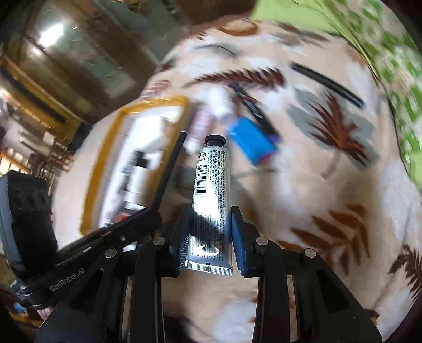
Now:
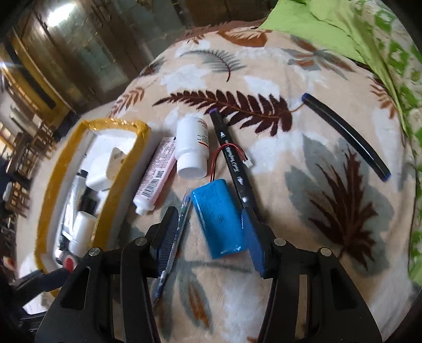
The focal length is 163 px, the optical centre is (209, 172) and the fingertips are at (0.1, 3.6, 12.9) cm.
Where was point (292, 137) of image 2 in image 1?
[288, 90]
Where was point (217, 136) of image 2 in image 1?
[239, 96]
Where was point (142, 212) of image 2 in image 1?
[194, 152]
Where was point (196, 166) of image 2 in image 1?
[230, 112]
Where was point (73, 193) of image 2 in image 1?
[121, 163]
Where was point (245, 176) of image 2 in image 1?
[263, 114]
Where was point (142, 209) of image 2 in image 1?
[194, 150]
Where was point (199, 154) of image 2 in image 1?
[231, 107]
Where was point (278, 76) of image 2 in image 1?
[271, 54]
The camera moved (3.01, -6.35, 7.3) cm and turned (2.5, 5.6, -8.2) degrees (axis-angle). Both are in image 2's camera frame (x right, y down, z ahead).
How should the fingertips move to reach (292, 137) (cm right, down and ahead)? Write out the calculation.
Same point in image 1: (288, 90)
Lens distortion: too large to triangulate
Estimated depth ≈ 15.2 cm
Right of the camera ≈ 8.7 cm
Down from the camera ≈ -3.7 cm
From the fingertips = (right, down, depth) − fingertips = (8.7, -3.7, 15.2) − (0.1, 3.6, 12.9) = (8.6, -7.3, 2.3) cm
Between the fingers? no
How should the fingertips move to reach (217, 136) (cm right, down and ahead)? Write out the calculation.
Same point in image 1: (239, 96)
Lens distortion: too large to triangulate
Estimated depth ≈ 17.0 cm
Right of the camera = (x − centre x) × depth ÷ focal length = (217 − 209) × 17.0 ÷ 163 = 0.8 cm
Down from the camera = (y − centre y) × depth ÷ focal length = (136 − 172) × 17.0 ÷ 163 = -3.8 cm
From the fingertips = (right, down, depth) − fingertips = (0.8, -3.8, 17.0) − (0.1, 3.6, 12.9) = (0.7, -7.4, 4.1) cm
Between the fingers? no
